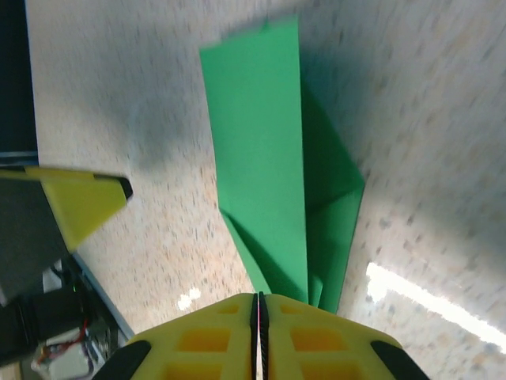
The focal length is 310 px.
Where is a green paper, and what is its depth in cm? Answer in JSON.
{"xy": [303, 259], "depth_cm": 12.5}
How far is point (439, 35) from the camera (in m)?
0.102
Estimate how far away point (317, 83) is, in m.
0.138
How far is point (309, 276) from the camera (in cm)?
13.4
